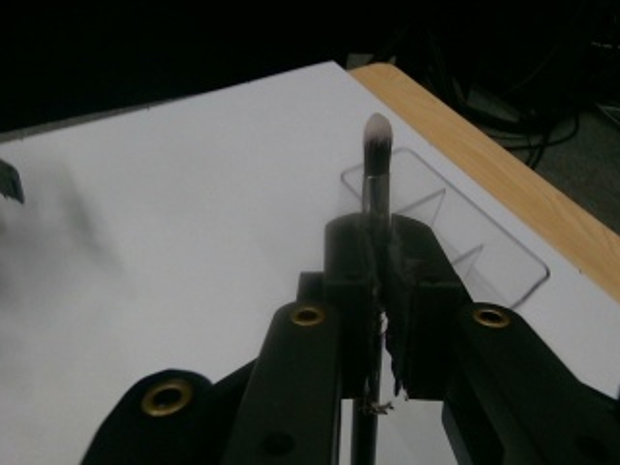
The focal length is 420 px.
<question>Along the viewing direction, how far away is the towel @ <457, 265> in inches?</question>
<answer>Not found</answer>
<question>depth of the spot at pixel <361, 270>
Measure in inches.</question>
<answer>3.1</answer>
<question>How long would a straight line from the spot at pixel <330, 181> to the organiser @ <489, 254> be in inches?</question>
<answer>7.7</answer>
